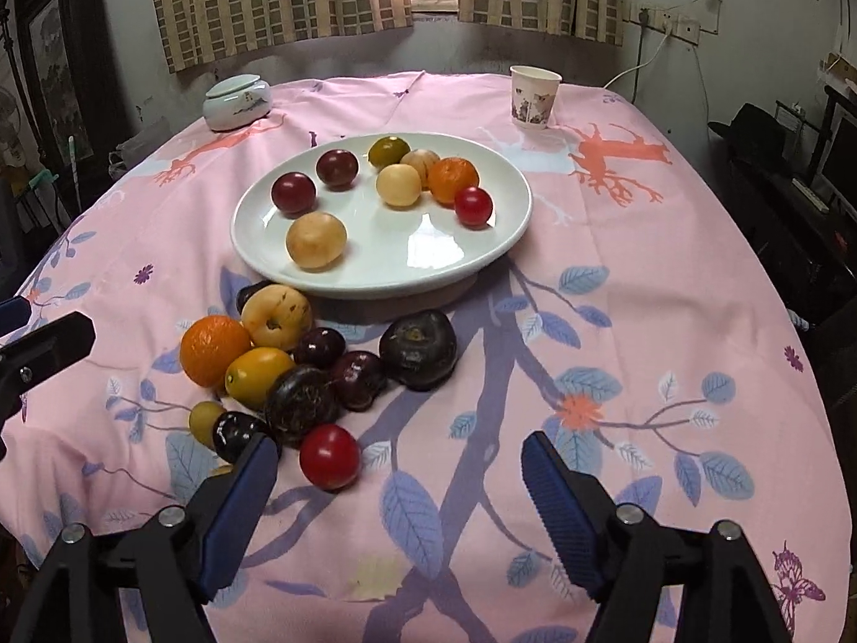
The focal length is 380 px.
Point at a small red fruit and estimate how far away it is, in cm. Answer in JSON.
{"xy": [329, 452], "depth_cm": 17.1}
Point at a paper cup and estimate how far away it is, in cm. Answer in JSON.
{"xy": [532, 85], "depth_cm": 39.9}
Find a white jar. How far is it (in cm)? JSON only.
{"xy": [236, 102], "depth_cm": 53.4}
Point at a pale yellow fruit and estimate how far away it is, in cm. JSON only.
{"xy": [398, 183], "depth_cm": 30.7}
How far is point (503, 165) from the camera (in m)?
0.320
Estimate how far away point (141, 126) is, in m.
1.243
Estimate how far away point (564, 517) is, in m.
0.080
